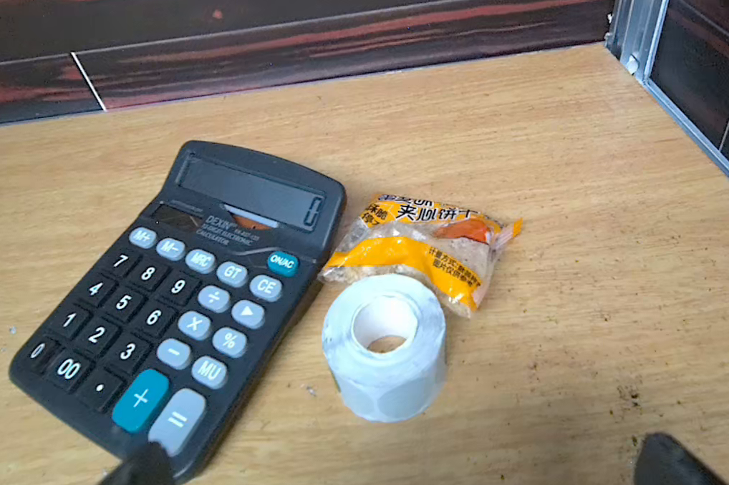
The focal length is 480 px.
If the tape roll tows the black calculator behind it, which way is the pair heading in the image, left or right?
Right.
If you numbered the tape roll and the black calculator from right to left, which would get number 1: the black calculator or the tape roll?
The tape roll.
